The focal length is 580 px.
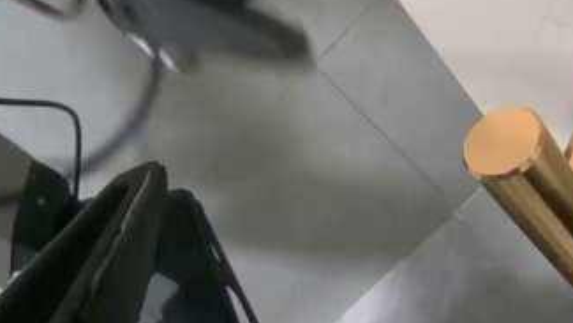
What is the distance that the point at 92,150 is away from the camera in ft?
2.295

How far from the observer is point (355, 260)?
912 mm

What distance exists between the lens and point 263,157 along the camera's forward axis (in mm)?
746

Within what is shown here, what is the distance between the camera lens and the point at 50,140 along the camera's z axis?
68.1cm

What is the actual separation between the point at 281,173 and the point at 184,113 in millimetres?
157

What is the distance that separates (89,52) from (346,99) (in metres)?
0.294

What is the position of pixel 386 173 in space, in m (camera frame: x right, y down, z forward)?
(0.145, 0.018, 0.811)

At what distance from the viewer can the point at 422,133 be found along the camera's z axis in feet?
2.548

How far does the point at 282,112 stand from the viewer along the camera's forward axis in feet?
2.330

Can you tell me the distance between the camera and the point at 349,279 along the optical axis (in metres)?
0.938

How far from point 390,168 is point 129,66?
369 millimetres

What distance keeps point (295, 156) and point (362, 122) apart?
9.7 centimetres

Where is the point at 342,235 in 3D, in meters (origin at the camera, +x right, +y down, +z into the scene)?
(0.088, 0.113, 0.871)

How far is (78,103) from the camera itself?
0.654 meters

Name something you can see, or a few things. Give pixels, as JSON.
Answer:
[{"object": "handle", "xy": [556, 210]}]
